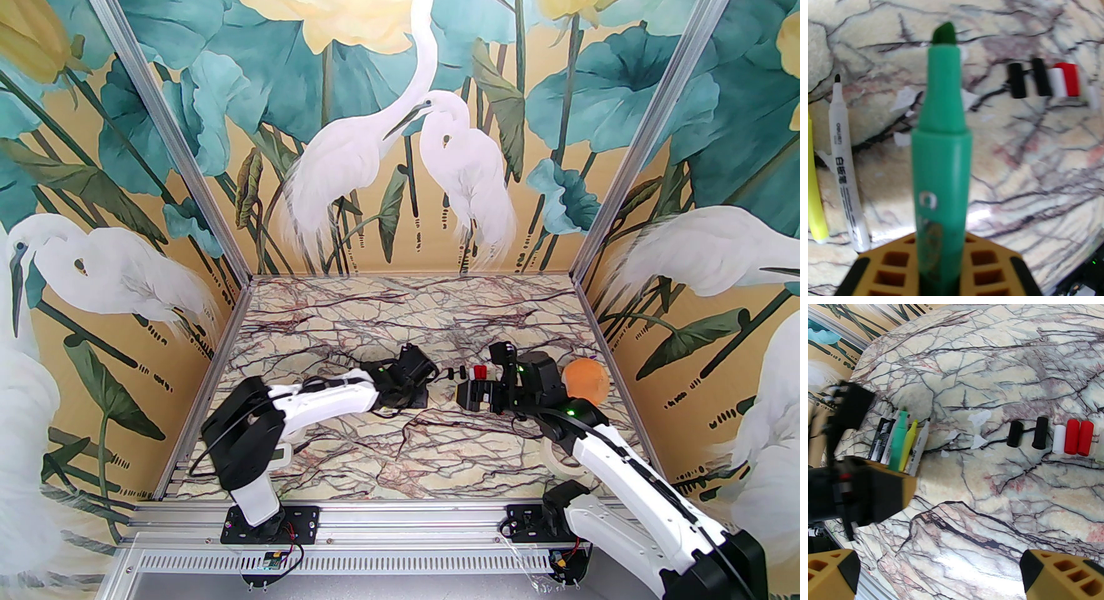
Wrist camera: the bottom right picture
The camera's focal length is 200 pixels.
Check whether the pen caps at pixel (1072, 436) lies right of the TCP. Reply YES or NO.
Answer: YES.
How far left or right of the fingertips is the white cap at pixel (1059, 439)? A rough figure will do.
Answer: Right 13cm.
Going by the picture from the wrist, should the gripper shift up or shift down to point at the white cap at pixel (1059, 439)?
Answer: Up.
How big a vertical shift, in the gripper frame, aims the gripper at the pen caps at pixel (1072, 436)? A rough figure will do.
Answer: Up 2cm.
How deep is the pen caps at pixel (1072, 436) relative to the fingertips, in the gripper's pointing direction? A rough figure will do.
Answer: 11cm.
